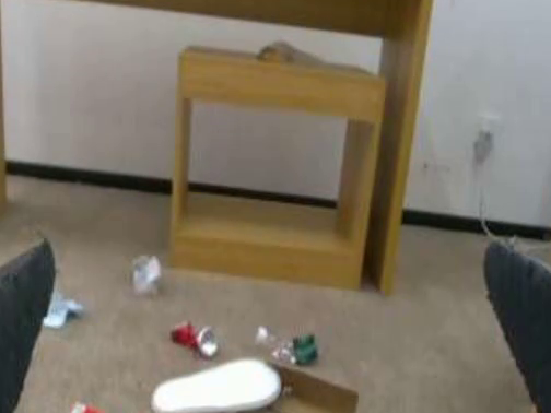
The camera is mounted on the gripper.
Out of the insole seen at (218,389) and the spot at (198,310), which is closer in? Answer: insole seen at (218,389)
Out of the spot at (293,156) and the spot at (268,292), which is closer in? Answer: spot at (268,292)
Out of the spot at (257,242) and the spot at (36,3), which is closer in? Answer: spot at (257,242)
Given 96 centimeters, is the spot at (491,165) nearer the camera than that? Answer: Nope.
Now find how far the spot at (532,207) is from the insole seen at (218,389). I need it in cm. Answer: 173
